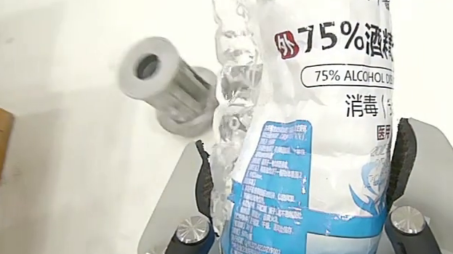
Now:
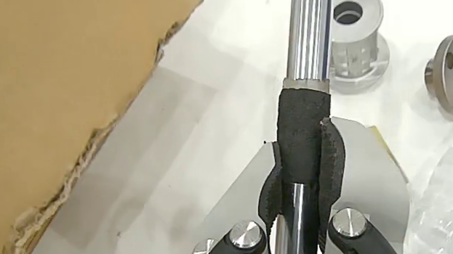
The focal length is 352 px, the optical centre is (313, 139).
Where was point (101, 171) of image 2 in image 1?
out of view
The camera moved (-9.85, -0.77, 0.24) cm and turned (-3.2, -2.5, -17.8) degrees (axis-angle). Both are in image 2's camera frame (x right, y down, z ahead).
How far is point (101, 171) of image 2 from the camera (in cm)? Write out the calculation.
In image 1: out of view, so can't triangulate
Depth by eye ≈ 29.8 cm
